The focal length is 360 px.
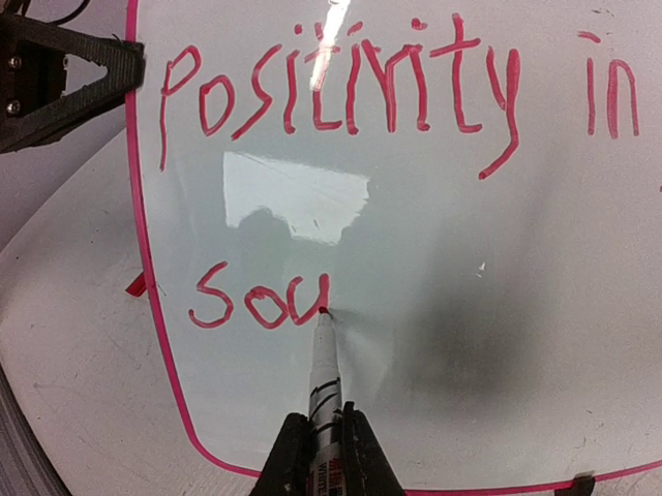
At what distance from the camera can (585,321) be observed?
11.6 cm

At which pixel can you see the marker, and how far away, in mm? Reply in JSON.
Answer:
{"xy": [325, 357], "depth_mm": 113}

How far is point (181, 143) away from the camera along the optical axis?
0.13m

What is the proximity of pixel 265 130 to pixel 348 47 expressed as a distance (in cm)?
4.3

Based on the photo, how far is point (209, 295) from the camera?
0.482 ft

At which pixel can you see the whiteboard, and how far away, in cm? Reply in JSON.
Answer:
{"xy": [465, 238], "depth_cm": 11.9}

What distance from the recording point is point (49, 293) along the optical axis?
0.34 m

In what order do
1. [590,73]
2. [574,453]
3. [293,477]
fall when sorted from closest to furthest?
[293,477]
[590,73]
[574,453]

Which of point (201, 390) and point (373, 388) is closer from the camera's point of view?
point (373, 388)

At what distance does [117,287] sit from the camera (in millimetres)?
328

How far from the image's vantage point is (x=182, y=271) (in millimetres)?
147

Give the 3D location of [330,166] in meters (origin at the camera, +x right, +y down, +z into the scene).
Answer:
(0.002, -0.028, 0.123)

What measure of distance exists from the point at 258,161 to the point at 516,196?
3.71 inches

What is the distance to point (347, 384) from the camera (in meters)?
0.14

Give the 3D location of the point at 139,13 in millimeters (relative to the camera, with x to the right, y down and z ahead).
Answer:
(-83, -105, 121)

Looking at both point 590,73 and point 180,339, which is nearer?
point 590,73

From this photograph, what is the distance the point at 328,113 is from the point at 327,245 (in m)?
0.05

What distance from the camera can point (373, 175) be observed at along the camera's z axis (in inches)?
4.74

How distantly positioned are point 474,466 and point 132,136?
0.23m
